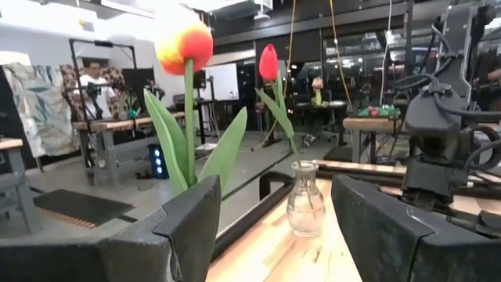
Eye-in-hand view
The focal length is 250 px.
Query: In terms of horizontal position, is the gripper to the right of the broad green leaf at <218, 167>? Write 1 for yes and 0 for no.
Result: 1
Query: Is the flower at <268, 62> supposed to come closer to the camera or go farther from the camera to get to the broad green leaf at <218, 167>?
Result: Closer
Query: Horizontally in the frame, is the hand to the right or left of the long leaf at <279, 113>?
Result: Left
Query: Would getting the long leaf at <279, 113> to the broad green leaf at <218, 167> involve moving it closer to the camera or farther from the camera?
Result: Closer
Query: For reaching the flower, does the broad green leaf at <218, 167> go up or down in the picture?
Result: Up
Query: To be placed on the long leaf at <279, 113>, does the flower have to go down or up in the frame?
Result: Down
